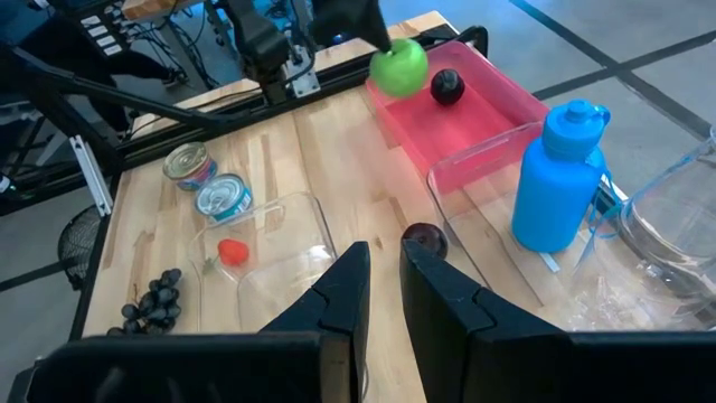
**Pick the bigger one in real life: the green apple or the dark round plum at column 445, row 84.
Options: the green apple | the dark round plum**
the green apple

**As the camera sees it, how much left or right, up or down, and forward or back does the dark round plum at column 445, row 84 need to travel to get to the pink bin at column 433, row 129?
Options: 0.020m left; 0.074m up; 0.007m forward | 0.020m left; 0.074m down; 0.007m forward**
0.020m left; 0.074m down; 0.007m forward

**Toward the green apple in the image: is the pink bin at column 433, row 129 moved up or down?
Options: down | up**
up

